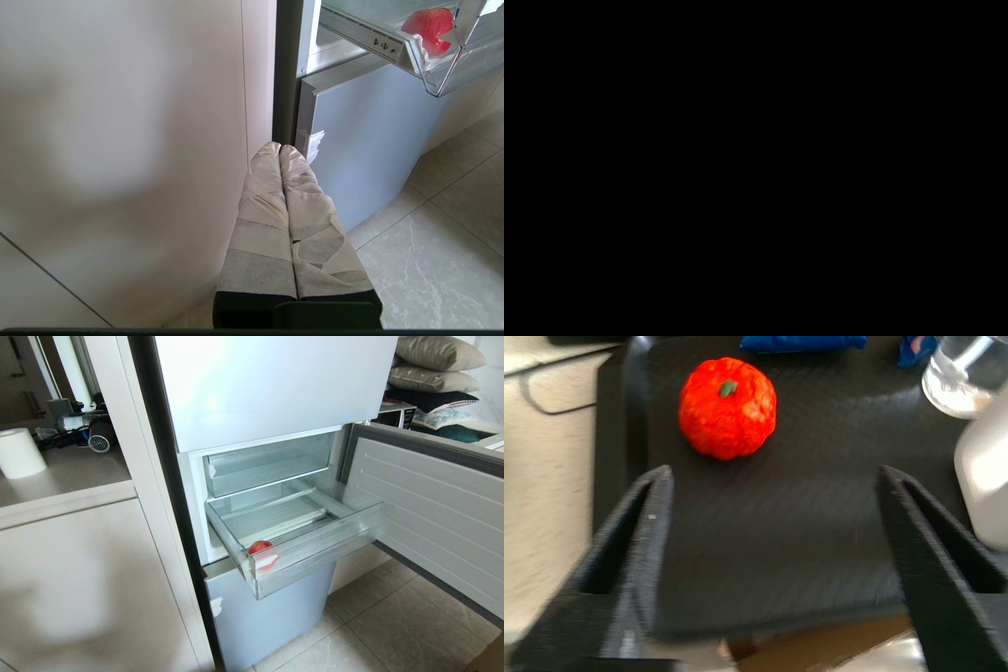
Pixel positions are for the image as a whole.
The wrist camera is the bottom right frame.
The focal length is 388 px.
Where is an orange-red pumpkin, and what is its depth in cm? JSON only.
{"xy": [728, 408], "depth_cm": 28.4}
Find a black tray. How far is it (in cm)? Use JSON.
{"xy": [813, 523], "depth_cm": 30.0}
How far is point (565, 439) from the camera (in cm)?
35.4
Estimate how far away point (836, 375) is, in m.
0.369
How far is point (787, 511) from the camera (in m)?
0.307
